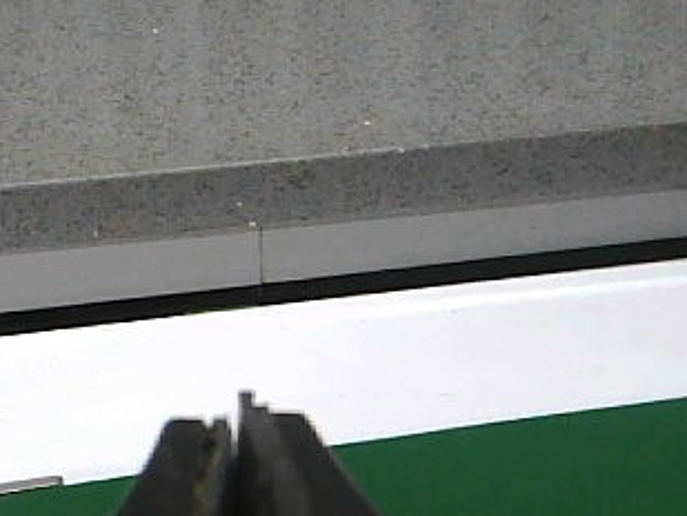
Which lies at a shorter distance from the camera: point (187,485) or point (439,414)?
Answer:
point (187,485)
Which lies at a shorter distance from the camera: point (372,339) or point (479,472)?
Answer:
point (479,472)
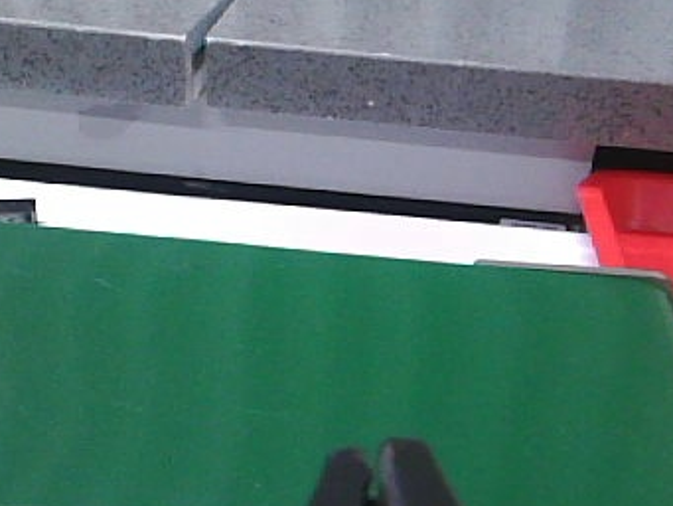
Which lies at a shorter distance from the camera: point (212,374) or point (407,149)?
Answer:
point (212,374)
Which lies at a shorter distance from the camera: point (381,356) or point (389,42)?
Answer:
point (381,356)
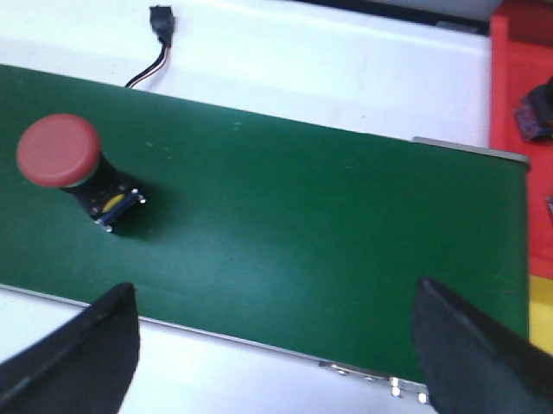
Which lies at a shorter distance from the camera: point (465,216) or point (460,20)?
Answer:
point (465,216)
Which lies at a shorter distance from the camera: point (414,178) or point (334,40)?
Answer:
point (414,178)
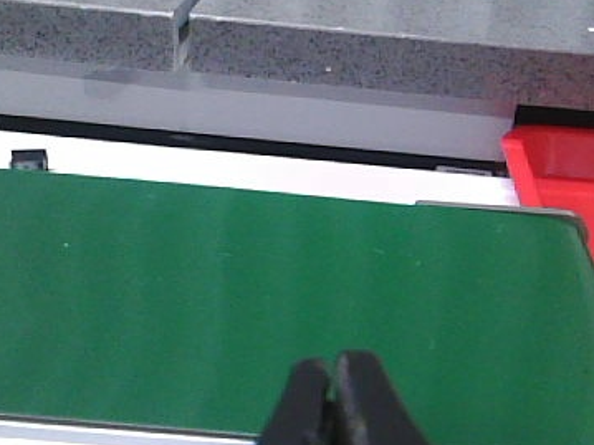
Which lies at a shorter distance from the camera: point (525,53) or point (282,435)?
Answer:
point (282,435)
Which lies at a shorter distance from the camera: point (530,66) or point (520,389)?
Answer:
point (520,389)
